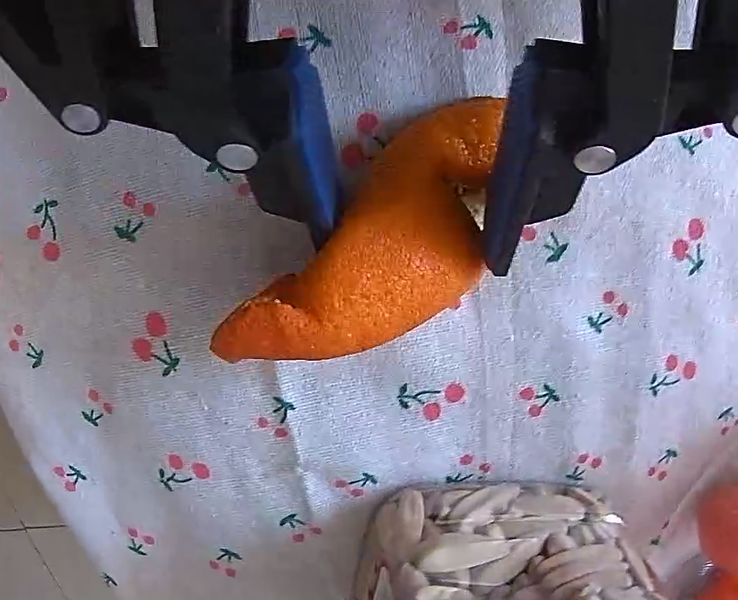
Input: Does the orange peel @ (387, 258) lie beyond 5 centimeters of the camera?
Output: Yes.
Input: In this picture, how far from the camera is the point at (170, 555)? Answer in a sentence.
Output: The estimated depth of the point at (170, 555) from the camera is 16.0 centimeters.
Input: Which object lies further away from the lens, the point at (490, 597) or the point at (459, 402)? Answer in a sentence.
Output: Between the point at (490, 597) and the point at (459, 402), the one lying at greater depth is the point at (459, 402).
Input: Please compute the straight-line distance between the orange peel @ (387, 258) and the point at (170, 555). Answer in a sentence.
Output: In the real scene, the orange peel @ (387, 258) and the point at (170, 555) are separated by 13.1 centimeters, point to point.
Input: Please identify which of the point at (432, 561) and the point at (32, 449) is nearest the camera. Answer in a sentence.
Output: The nearer to the camera, of the point at (432, 561) and the point at (32, 449), is the point at (432, 561).
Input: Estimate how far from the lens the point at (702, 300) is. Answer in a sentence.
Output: From the viewpoint of this photo, the point at (702, 300) is 14.4 centimeters away.
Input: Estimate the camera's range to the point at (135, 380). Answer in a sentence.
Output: Judging by eye, the point at (135, 380) is 14.1 centimeters from the camera.
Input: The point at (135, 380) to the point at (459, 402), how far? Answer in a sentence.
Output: The vector from the point at (135, 380) to the point at (459, 402) has a length of 9.4 centimeters.
